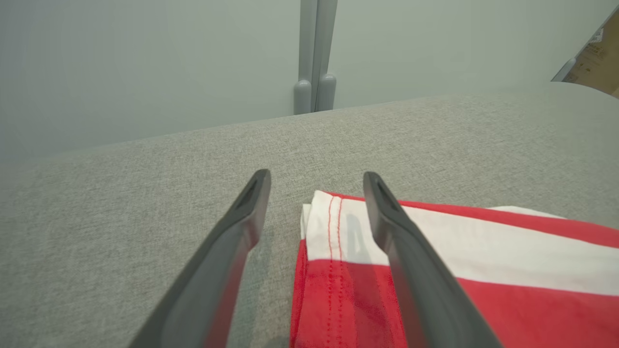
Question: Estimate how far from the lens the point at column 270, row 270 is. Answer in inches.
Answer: 4.3 in.

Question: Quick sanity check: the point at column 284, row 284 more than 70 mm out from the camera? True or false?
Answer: true

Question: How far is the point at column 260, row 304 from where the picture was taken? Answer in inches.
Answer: It's roughly 3.8 in from the lens.

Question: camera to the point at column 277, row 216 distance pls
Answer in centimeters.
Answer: That's 13.0 cm.

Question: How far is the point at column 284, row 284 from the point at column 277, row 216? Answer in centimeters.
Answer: It's about 3.6 cm.

